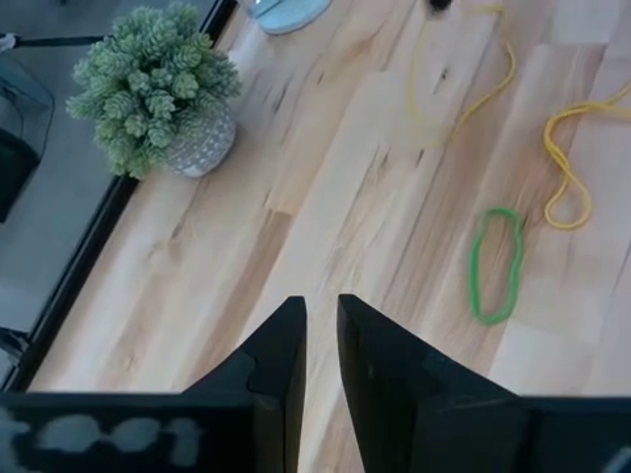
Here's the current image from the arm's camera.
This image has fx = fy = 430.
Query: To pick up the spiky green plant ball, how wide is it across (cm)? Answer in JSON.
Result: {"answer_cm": 11.8}
